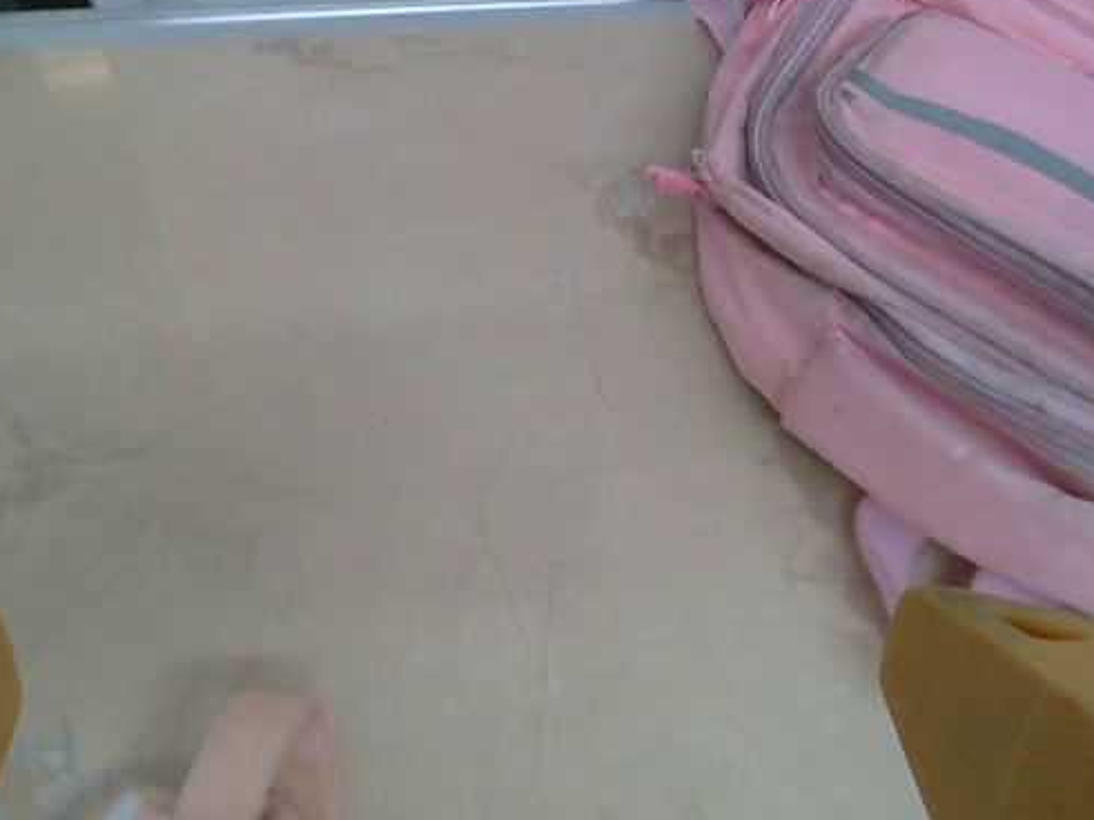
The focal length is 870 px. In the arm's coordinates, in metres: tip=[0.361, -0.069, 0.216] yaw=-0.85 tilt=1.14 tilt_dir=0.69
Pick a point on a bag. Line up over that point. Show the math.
Bag: pixel (977, 212)
Spot straight below the gripper: below the picture
Error right in the picture ≈ 0.210 m
Error up in the picture ≈ 0.204 m
Picture right, in the arm's axes = (cos(yaw), sin(yaw)) = (cos(-0.85), sin(-0.85)) = (0.660, -0.751)
Picture up, in the arm's axes = (-sin(yaw), cos(yaw)) = (0.751, 0.660)
Move = error right × picture right + error up × picture up = 0.210 × (0.660, -0.751) + 0.204 × (0.751, 0.660) = (0.292, -0.023) m
Goal = tip + move = (0.361, -0.069) + (0.292, -0.023) = (0.653, -0.092) m
Distance to move = √(0.292² + (-0.023)²) = 0.293 m
Already lined up (within 0.02 m)? 0.293 ≥ 0.02, so no
